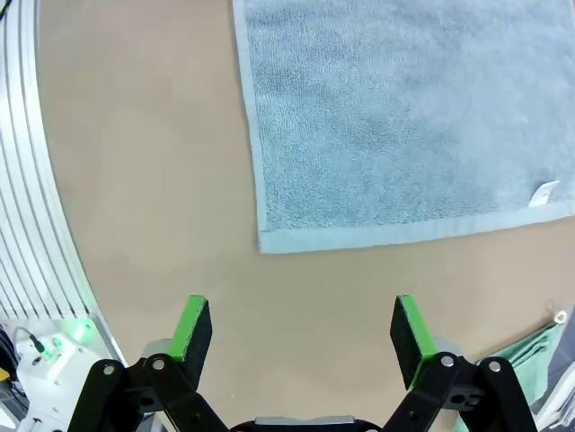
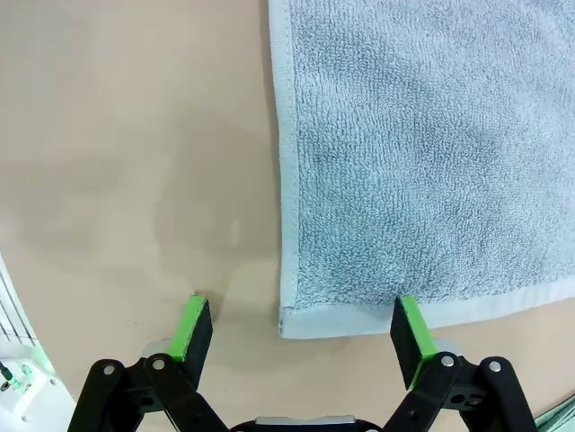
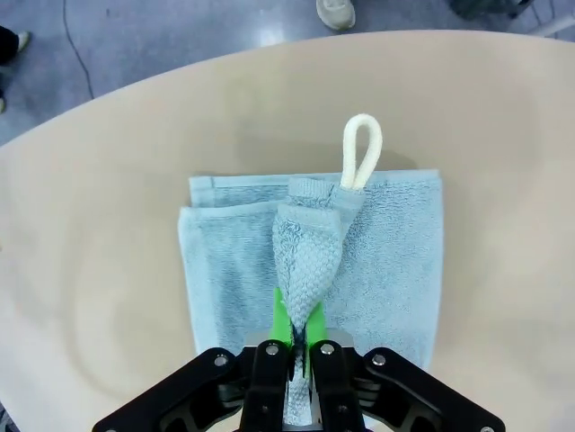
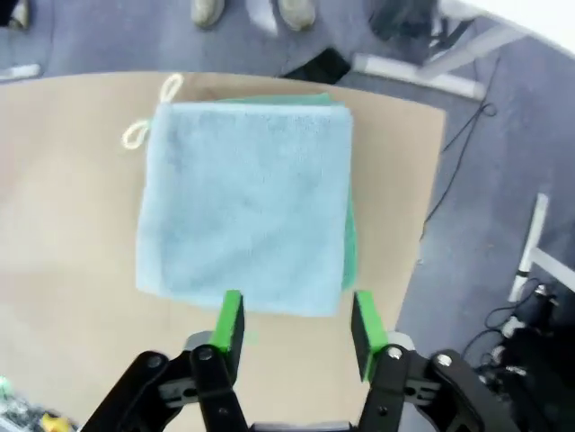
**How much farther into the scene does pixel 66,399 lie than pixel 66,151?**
0.120 meters

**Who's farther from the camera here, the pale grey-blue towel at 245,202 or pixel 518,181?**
Pixel 518,181

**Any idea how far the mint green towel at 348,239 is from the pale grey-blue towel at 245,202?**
0.098 meters

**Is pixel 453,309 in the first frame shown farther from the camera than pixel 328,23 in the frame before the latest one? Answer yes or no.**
No

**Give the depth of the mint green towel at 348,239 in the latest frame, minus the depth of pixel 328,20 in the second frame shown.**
0.185 meters

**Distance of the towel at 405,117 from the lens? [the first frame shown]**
0.224 meters

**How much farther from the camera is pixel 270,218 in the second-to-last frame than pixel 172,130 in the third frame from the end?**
0.109 meters

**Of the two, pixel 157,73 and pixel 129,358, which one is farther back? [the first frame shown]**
Pixel 129,358

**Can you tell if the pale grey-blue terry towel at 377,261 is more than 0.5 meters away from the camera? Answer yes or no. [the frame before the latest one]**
No

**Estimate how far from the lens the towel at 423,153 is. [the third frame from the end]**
0.128 meters

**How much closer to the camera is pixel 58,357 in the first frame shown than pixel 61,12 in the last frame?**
0.653 meters

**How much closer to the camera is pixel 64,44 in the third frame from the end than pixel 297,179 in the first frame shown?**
0.135 meters

